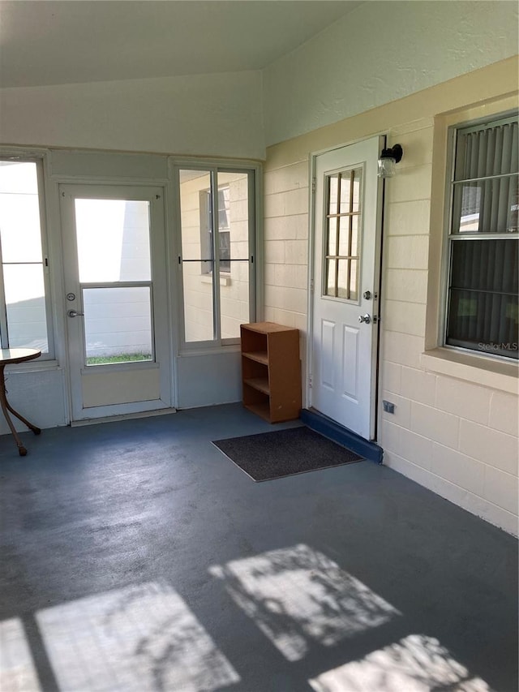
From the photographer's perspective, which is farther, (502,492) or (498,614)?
(502,492)

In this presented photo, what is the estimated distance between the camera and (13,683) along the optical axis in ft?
6.29

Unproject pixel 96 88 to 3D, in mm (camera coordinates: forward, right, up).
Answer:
(4238, -1269, 2007)

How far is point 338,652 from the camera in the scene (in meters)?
2.04

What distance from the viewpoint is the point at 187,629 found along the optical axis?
2.17m

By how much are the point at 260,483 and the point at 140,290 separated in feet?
7.00

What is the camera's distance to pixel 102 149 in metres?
4.38

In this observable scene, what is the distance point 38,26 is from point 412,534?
11.2 ft

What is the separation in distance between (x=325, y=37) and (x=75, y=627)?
4.05 m

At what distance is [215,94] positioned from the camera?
15.3ft

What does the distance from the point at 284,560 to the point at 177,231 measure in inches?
121

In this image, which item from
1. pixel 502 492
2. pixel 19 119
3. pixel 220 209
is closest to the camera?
pixel 502 492

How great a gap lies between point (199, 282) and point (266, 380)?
42.7 inches

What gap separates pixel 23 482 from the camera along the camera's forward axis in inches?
138

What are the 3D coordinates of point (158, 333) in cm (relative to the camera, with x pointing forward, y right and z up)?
(484, -90, 12)

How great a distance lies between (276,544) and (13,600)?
4.03 ft

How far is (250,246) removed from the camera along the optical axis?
16.8ft

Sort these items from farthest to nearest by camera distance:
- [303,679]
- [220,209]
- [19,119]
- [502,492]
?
[220,209] > [19,119] > [502,492] > [303,679]

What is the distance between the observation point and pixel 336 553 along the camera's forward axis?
2.67 metres

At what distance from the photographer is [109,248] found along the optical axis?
4582mm

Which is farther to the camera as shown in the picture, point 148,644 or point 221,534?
point 221,534

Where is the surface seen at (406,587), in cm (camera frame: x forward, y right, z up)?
(241, 65, -107)

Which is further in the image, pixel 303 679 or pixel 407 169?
pixel 407 169
